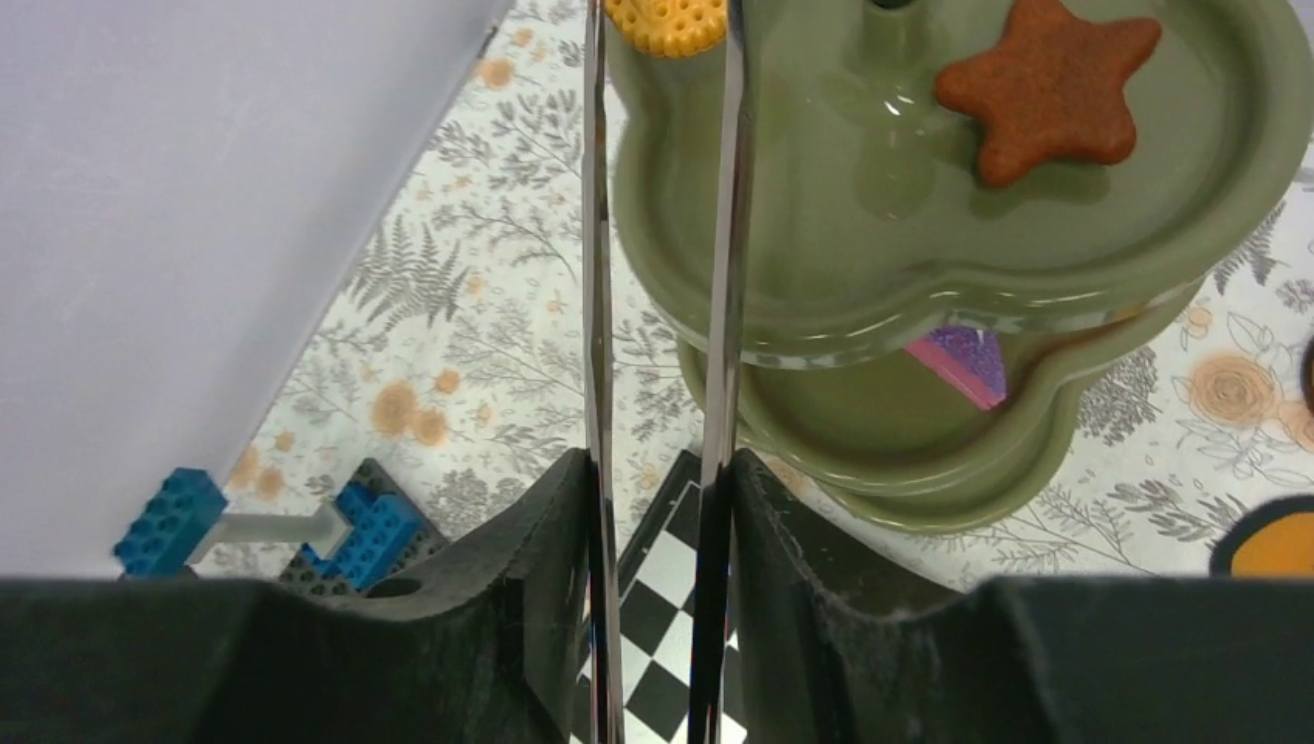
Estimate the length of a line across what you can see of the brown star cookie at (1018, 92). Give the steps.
Physical size: about 4.8 cm
Edges: (935, 77), (1130, 113)
Size in the image = sqrt((1130 - 935)^2 + (113 - 77)^2) = 198 px
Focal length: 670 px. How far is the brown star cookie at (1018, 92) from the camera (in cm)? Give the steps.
Distance = focal length * physical size / size in the image = 670 * 4.8 / 198 = 16.2 cm
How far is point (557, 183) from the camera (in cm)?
53.3
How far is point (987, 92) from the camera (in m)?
0.176
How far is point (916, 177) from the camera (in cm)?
19.2
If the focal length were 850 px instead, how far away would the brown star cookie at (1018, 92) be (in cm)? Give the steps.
Distance = focal length * physical size / size in the image = 850 * 4.8 / 198 = 20.6 cm
